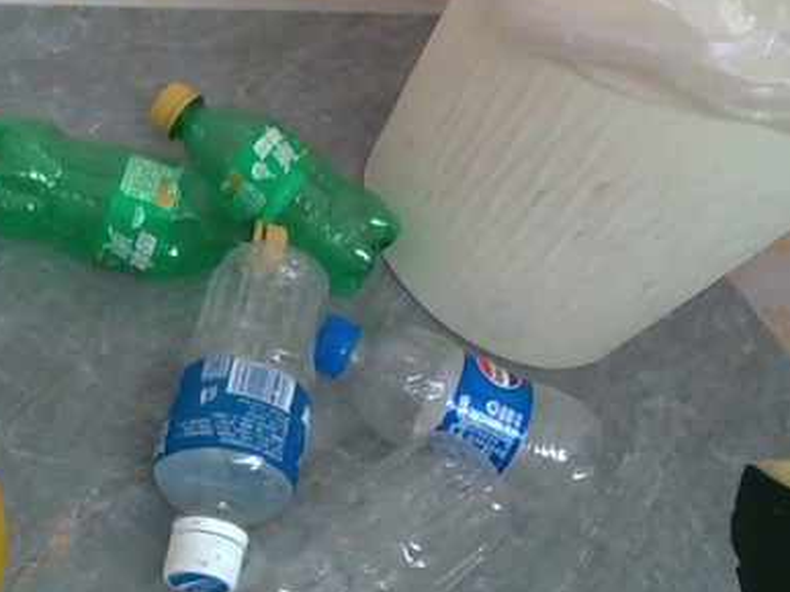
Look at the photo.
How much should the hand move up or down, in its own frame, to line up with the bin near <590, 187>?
Down: 90 millimetres
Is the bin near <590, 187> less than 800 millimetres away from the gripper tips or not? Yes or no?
Yes
